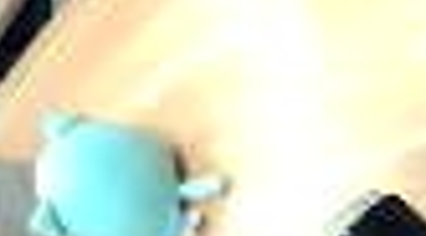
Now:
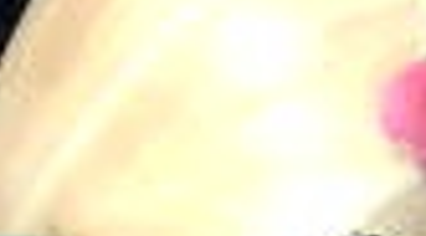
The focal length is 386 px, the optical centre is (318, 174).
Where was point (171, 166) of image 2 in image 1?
[350, 63]
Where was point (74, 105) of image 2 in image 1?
[212, 11]
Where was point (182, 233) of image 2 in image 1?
[356, 120]
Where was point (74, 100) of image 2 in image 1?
[212, 6]
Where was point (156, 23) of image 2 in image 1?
out of view
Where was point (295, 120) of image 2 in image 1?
out of view
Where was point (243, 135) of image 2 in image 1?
out of view
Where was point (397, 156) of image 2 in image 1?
out of view
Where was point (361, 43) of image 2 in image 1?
out of view
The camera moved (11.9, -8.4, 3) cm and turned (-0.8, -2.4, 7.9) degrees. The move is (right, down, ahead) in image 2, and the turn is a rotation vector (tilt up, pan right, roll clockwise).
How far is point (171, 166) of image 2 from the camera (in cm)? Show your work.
Match in image 1: (350, 63)
Lens distortion: too large to triangulate
Estimated depth ~ 24.4 cm
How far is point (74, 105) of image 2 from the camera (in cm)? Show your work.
Match in image 1: (212, 11)
Lens distortion: too large to triangulate
Estimated depth ~ 32.3 cm
